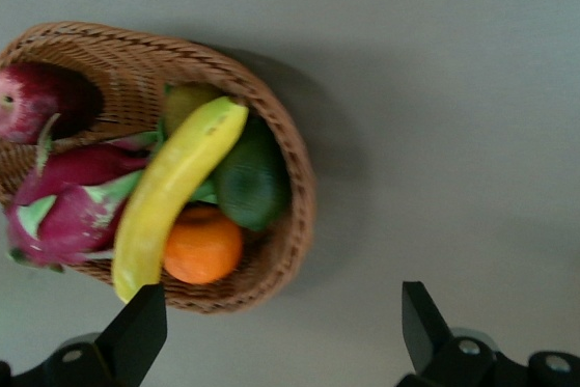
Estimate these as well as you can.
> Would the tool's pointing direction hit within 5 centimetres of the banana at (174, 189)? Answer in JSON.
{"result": false}
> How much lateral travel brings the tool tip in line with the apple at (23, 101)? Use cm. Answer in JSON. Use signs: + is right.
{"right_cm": -22.6}
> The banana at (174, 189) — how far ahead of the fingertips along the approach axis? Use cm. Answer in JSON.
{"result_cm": 15.0}
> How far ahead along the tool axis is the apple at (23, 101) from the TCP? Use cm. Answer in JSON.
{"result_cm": 17.8}
